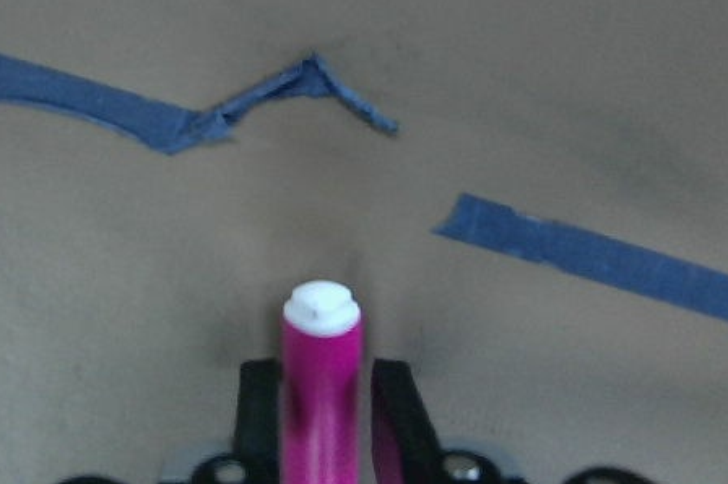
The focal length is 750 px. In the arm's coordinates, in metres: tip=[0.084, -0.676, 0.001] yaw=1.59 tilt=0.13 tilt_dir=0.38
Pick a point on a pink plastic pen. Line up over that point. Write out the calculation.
Pink plastic pen: pixel (324, 463)
Spot straight below the gripper: (326, 415)
Offset right in the picture: about -0.002 m
Offset up in the picture: about -0.001 m
Picture right, in the arm's axes = (cos(yaw), sin(yaw)) = (cos(1.59), sin(1.59)) = (-0.019, 1.000)
Picture up, in the arm's axes = (-sin(yaw), cos(yaw)) = (-1.000, -0.019)
Move = offset right * picture right + offset up * picture up = -0.002 * (-0.019, 1.000) + (-0.001) * (-1.000, -0.019) = (0.001, -0.002) m
Goal = tip + move = (0.084, -0.676) + (0.001, -0.002) = (0.085, -0.678) m
Distance to move = sqrt(0.001^2 + (-0.002)^2) = 0.002 m
Already lined up (within 0.02 m)? 0.002 < 0.02, so yes
